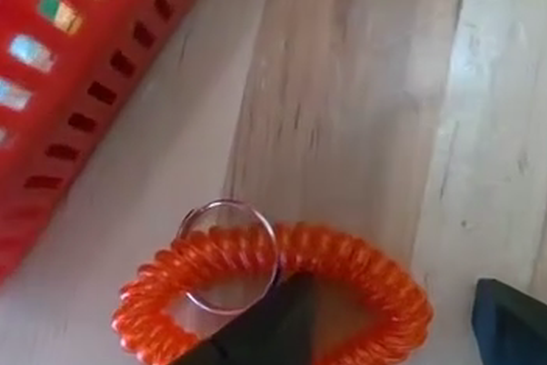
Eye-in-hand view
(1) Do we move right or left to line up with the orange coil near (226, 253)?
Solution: I'd say left.
